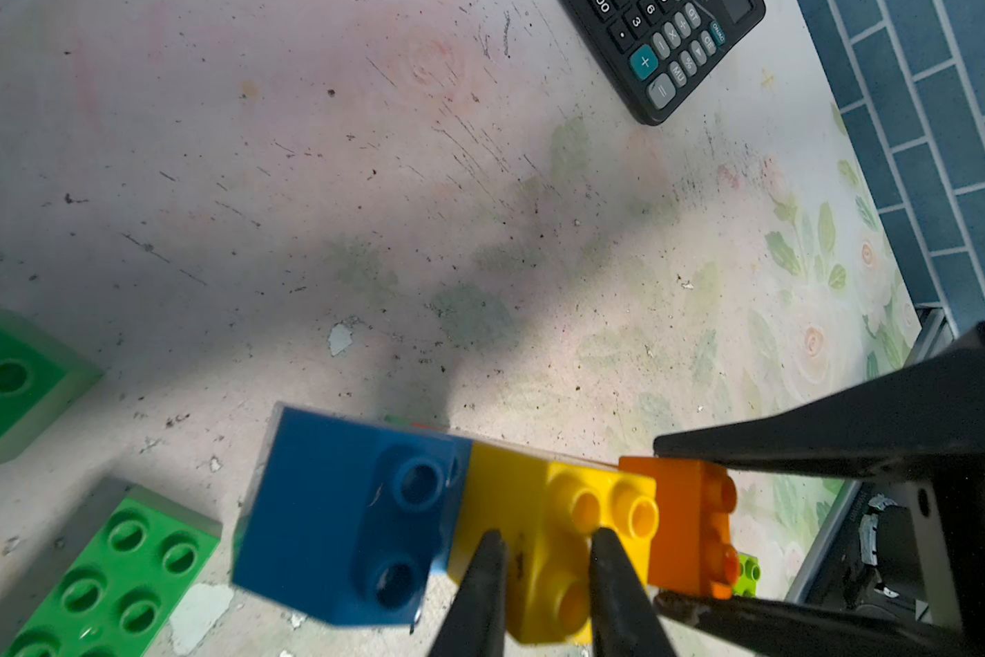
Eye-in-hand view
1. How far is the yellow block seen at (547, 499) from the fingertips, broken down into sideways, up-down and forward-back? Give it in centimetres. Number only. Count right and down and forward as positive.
+0.0, -1.2, -0.2
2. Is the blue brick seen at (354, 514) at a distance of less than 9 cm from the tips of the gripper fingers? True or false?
True
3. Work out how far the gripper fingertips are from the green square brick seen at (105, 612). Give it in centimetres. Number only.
14.4
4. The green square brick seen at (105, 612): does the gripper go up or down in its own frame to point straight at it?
down
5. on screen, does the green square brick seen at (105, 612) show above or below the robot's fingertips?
Below
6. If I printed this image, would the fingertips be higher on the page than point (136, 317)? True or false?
False
